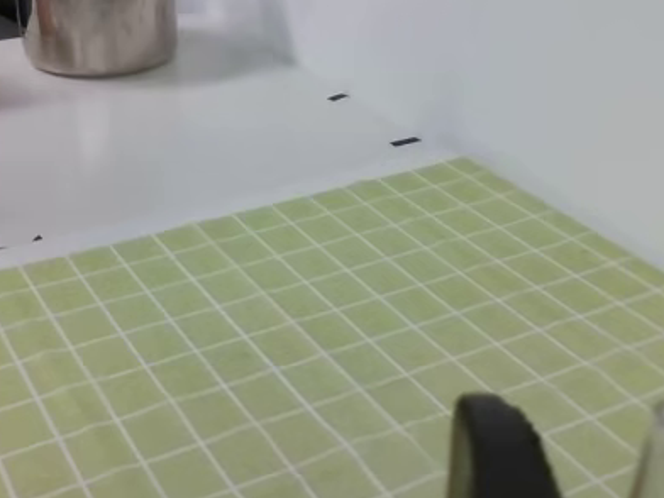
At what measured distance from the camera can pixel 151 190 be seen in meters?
0.98

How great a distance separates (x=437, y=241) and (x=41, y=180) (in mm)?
393

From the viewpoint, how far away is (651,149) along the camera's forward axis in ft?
2.75

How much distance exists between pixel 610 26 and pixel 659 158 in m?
0.11

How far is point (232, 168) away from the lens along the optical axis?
103.0cm

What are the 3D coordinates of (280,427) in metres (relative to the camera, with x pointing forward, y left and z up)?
(0.663, 0.033, -0.116)

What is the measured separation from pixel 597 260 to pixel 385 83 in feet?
1.22

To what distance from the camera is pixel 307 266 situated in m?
0.85

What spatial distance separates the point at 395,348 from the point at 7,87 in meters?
0.69

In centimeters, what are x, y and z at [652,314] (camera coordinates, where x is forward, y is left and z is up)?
(79.8, -24.0, -4.9)

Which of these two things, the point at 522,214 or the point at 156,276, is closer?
the point at 156,276

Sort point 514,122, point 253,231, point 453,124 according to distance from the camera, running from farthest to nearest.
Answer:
1. point 453,124
2. point 514,122
3. point 253,231

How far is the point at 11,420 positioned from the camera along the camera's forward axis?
658mm

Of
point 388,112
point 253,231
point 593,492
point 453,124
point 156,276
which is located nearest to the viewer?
point 593,492

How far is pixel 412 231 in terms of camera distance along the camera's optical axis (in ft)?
2.98

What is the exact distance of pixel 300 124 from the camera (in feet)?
3.73

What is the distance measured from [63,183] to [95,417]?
0.38 m

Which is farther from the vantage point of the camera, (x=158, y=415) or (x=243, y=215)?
(x=243, y=215)

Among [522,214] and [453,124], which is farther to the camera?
[453,124]

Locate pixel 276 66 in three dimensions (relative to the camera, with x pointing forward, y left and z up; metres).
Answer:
(1.300, 0.069, 0.230)

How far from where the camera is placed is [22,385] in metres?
0.69

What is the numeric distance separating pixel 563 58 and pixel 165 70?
1.843 ft

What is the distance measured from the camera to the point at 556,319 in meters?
0.79
